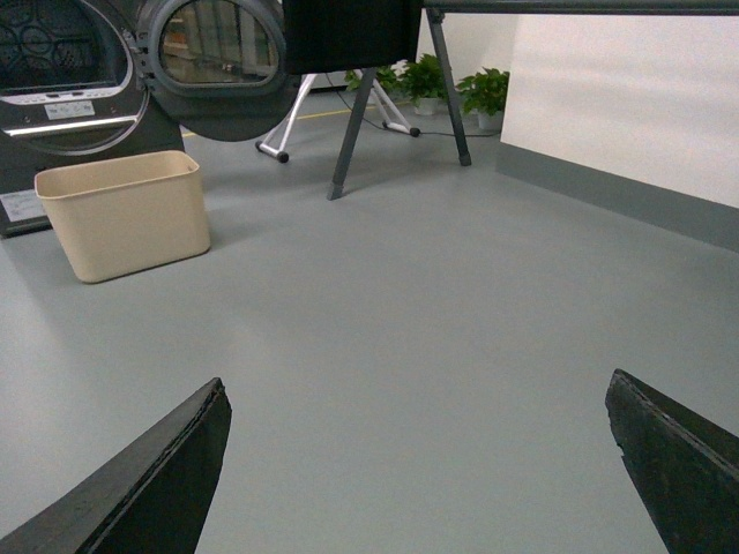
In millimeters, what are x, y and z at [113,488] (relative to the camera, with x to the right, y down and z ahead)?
(-38, 31, 68)

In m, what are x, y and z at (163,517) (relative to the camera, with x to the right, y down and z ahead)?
(-0.034, 0.038, 0.074)

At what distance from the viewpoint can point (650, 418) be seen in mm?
84

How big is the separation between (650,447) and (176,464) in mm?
85

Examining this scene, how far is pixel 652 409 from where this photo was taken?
8.4 cm

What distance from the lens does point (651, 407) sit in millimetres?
84

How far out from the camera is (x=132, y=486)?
2.68 inches

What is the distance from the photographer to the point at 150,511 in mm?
71

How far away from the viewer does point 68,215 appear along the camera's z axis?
1.03m

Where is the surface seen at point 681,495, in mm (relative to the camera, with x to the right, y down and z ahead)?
(54, 37, 79)

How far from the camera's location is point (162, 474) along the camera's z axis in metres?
0.07

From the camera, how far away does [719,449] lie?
73 millimetres

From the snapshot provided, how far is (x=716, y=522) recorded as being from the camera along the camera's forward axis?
2.84 inches
